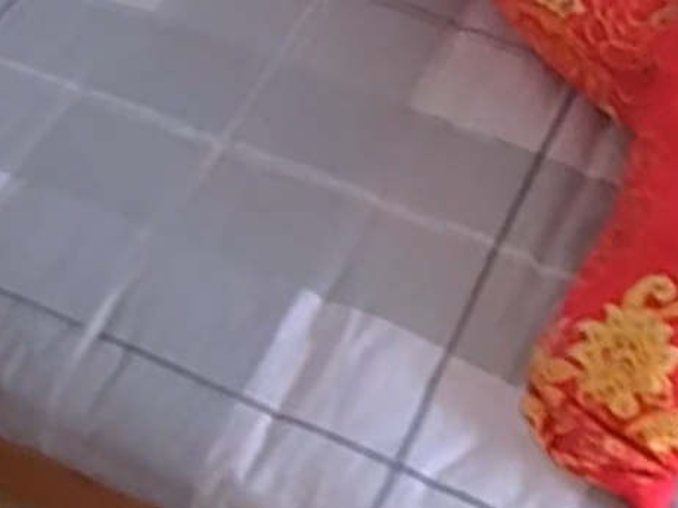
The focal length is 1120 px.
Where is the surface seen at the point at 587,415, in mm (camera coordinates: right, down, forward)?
(224, 147, 1030)

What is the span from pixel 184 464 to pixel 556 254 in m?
0.44

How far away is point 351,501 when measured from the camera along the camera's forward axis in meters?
1.02

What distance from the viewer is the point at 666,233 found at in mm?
1060

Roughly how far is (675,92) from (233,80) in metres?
0.47

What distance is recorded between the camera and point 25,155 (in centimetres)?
118.8

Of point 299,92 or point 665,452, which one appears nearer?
point 665,452

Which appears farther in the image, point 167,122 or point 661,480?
point 167,122

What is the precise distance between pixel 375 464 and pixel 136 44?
0.56 metres

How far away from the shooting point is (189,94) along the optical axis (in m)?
1.26

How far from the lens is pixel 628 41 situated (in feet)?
3.86

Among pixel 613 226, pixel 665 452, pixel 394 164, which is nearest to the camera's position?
pixel 665 452

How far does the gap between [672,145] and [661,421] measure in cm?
28.1

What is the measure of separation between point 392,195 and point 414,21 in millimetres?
245

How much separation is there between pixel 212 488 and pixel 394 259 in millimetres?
303

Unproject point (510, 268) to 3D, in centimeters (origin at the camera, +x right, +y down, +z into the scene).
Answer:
(17.5, 1.5, 116.5)

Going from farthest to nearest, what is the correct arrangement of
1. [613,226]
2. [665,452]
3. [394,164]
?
[394,164], [613,226], [665,452]

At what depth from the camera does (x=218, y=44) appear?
50.89 inches

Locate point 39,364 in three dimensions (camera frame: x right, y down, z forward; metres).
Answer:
(-0.294, 0.108, 1.084)

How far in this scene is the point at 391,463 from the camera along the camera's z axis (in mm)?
1036

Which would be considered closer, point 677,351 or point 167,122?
point 677,351

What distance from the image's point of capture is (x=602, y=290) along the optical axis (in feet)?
3.54

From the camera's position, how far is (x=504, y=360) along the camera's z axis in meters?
1.11
